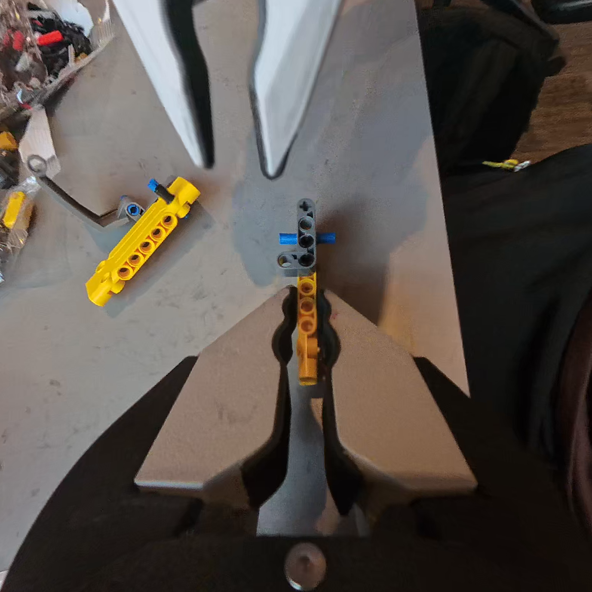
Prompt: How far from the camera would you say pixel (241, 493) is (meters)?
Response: 0.066 m

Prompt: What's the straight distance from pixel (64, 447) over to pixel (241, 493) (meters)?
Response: 0.137 m

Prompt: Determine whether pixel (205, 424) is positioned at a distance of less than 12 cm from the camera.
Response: Yes

